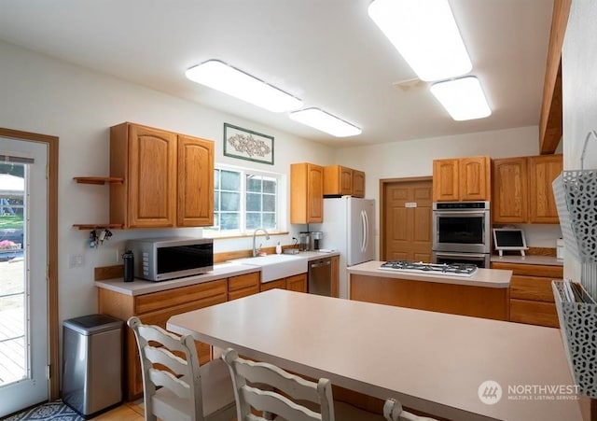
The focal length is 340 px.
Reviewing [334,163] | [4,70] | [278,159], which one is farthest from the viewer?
[334,163]

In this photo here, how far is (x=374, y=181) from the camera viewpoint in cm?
571

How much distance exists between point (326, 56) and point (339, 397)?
227 centimetres

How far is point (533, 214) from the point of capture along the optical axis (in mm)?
4223

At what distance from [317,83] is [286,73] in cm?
35

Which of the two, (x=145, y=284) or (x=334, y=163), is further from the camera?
(x=334, y=163)

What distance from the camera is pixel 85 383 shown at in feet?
7.65

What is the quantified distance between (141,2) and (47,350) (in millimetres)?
2519

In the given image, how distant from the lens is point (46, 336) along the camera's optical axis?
2527 mm

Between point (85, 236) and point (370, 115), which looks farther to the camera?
point (370, 115)

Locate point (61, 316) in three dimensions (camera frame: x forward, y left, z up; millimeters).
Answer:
(2600, 1832, -821)

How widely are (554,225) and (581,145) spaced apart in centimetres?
415

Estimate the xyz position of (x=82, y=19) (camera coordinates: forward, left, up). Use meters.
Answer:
(2.07, 1.33, 1.18)

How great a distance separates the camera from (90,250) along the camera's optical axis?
9.19ft

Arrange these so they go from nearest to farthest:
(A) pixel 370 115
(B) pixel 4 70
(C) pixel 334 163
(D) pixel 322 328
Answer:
(D) pixel 322 328 < (B) pixel 4 70 < (A) pixel 370 115 < (C) pixel 334 163

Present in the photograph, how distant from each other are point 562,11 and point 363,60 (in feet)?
4.29

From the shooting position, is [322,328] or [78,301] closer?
[322,328]

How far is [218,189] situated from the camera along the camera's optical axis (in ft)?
13.3

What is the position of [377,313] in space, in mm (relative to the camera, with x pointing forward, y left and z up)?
(1786, -418, -544)

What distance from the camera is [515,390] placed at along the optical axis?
100 centimetres

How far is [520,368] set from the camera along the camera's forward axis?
1.13m

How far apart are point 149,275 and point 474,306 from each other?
261cm

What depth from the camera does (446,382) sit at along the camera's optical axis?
1042mm
